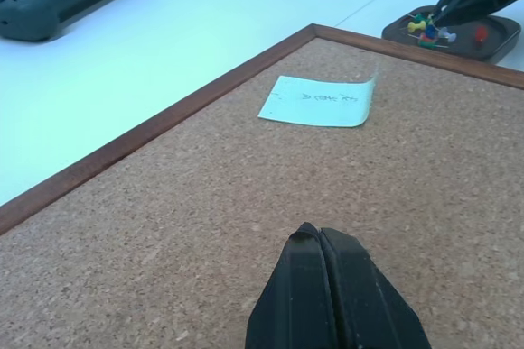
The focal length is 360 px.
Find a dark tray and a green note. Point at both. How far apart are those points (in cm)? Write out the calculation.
Dark tray: at (500, 41), depth ≈ 26.1 cm
Green note: at (305, 102), depth ≈ 22.3 cm
Difference across the image ≈ 15.8 cm
Depth difference = 26.1 − 22.3 = 3.8 cm
Total distance = √(difference across the image² + depth difference²) = √(15.8² + 3.8²) = 16.3 cm
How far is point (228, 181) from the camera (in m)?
0.18
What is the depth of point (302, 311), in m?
0.06
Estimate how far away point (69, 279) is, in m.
0.15
